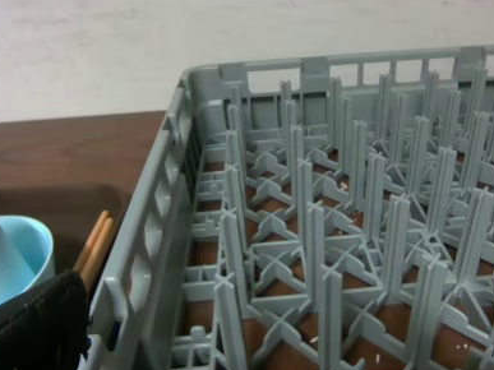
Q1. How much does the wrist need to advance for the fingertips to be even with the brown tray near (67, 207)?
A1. Roughly 27.9 centimetres

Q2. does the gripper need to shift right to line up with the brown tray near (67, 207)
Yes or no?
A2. No

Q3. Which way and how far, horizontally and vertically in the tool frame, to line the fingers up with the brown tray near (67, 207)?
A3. Left 21.8 centimetres / down 14.9 centimetres

